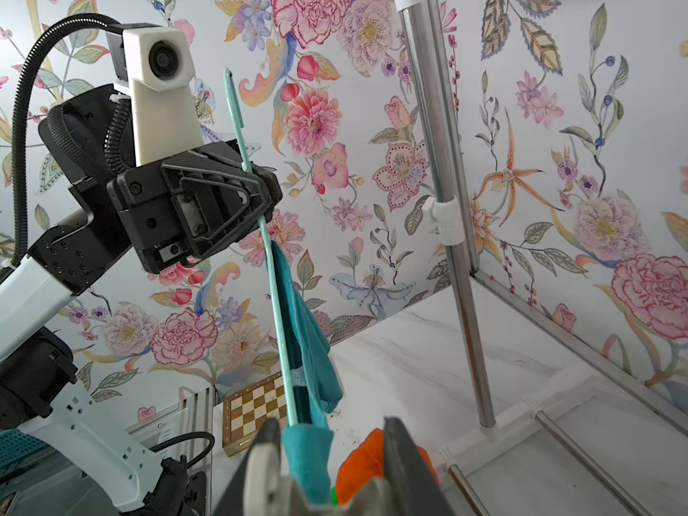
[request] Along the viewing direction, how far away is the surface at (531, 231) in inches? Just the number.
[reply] 28.8
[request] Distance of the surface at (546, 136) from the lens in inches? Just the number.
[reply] 23.8
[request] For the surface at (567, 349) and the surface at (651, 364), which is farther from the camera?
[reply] surface at (567, 349)
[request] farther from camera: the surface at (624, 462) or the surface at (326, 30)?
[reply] surface at (326, 30)
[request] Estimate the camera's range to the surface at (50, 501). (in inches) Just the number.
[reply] 30.5
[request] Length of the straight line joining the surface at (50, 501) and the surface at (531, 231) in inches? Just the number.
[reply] 45.6
